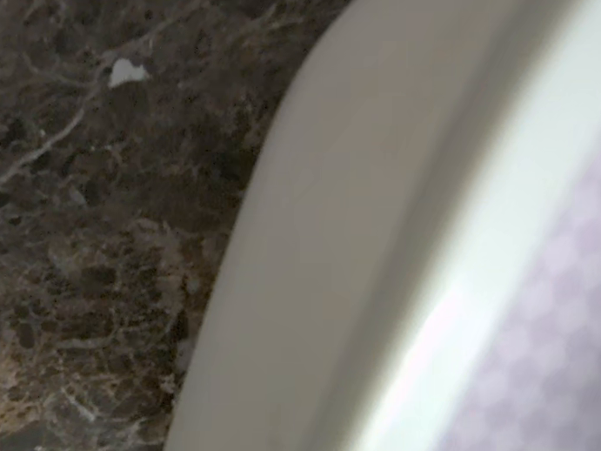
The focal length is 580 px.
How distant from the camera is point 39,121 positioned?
0.127 m

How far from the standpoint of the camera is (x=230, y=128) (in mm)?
138

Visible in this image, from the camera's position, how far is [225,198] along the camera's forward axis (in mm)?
139

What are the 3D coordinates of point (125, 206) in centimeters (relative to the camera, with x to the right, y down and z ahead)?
(-4.1, -0.4, 13.3)

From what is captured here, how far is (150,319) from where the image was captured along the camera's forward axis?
0.135 metres

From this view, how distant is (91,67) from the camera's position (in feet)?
0.425

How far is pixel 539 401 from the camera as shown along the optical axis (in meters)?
0.139

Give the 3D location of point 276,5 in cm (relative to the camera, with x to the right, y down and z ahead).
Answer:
(-0.7, -4.6, 14.0)

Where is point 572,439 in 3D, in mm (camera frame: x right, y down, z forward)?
(56, 44, 142)

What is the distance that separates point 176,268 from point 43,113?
0.045 metres

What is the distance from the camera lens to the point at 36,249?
12.7 cm

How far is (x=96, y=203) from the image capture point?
13.1cm

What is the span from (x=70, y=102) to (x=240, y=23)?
0.136ft

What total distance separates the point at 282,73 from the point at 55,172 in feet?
0.184

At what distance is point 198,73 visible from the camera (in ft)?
0.446

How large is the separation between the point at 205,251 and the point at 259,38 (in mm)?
46
